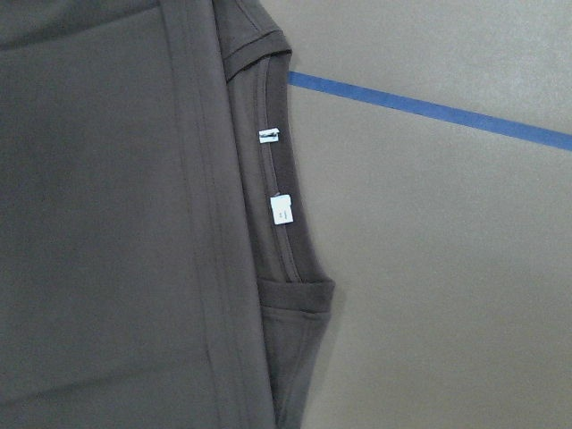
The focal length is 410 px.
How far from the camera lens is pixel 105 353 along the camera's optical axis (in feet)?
0.92

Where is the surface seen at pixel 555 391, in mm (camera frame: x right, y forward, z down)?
(150, 230, 100)

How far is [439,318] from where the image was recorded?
0.815 ft

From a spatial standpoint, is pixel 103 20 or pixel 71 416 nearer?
pixel 71 416

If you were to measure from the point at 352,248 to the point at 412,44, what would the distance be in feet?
0.48

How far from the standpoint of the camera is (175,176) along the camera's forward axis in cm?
29.4

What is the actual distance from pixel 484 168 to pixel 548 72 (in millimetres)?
75

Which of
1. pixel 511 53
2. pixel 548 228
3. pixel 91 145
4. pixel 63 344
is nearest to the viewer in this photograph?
pixel 548 228

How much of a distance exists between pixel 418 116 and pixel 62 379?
301mm

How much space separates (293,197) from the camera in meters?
0.28

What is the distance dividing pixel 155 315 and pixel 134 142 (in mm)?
126

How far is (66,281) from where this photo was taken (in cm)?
29.9

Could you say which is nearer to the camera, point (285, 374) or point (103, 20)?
point (285, 374)

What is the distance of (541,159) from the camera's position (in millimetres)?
253

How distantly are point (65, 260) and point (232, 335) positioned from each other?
0.14 meters

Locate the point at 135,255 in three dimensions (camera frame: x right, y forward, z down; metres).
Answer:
(-0.107, 0.291, 0.030)

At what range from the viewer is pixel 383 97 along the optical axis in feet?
0.91

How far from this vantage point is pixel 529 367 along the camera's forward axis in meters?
0.23

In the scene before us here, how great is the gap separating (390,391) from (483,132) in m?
0.17

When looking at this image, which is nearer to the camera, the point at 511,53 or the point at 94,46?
the point at 511,53

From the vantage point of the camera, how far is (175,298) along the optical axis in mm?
279

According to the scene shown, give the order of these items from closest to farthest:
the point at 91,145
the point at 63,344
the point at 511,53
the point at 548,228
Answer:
the point at 548,228, the point at 511,53, the point at 63,344, the point at 91,145

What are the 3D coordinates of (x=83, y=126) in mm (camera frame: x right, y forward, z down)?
(-157, 318, -67)
